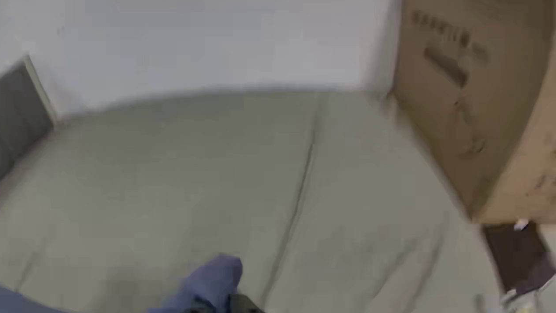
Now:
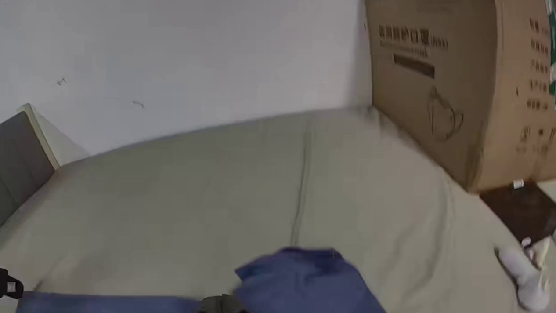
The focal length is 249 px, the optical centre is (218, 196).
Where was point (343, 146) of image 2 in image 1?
[353, 138]
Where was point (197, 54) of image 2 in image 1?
[209, 13]
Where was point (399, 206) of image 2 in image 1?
[399, 224]
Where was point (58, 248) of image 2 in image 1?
[51, 218]
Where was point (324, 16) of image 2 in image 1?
out of view
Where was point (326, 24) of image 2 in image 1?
out of view
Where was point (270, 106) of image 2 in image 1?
[282, 76]
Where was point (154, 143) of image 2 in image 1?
[155, 103]
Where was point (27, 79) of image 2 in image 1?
[26, 30]
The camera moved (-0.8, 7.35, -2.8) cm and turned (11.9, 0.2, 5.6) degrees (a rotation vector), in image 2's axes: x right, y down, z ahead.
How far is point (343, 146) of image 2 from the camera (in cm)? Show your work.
Match in image 1: (353, 138)
Lens distortion: too large to triangulate
Estimated depth ≈ 59.9 cm
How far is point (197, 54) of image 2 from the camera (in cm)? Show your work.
Match in image 1: (209, 13)
Lens distortion: too large to triangulate
Estimated depth ≈ 81.5 cm
